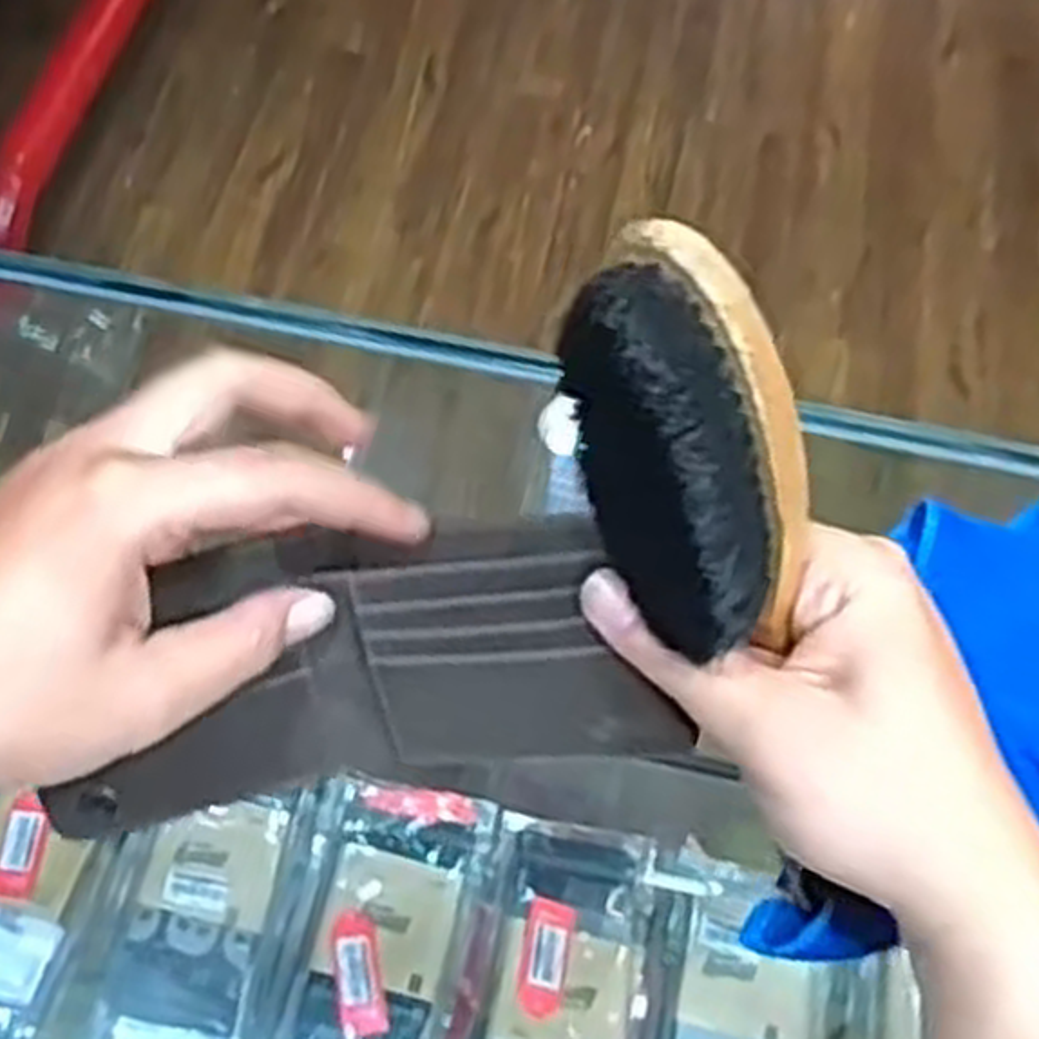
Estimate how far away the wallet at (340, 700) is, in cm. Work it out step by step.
Edges: (37, 795), (672, 704)
Real size parallel to the image plane: about 20.8 cm
Apparent size = sqrt((672 - 37)^2 + (795 - 704)^2) = 641 px
Focal length: about 1380 px
Distance = focal length * real size / apparent size = 1380 * 20.8 / 641 = 44.8 cm
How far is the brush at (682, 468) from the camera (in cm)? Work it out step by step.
Edges: (633, 222), (742, 646)
Real size parallel to the image plane: about 11.4 cm
Apparent size = sqrt((742 - 633)^2 + (646 - 222)^2) = 438 px
Distance = focal length * real size / apparent size = 1380 * 11.4 / 438 = 35.9 cm
